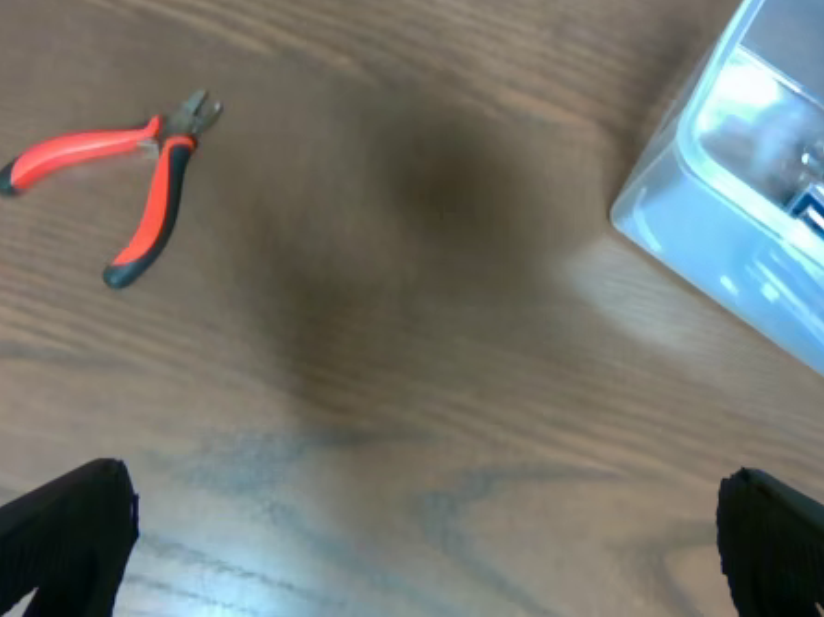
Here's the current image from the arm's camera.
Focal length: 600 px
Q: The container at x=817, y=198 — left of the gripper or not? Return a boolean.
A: False
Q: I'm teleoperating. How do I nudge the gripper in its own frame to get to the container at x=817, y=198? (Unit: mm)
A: Right: 233 millimetres; down: 38 millimetres; forward: 274 millimetres.
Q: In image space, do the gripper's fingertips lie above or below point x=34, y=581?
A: Above.
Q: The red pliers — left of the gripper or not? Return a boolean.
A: True
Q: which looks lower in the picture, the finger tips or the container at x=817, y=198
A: The finger tips.
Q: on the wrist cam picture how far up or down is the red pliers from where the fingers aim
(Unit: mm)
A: Up: 7 millimetres.
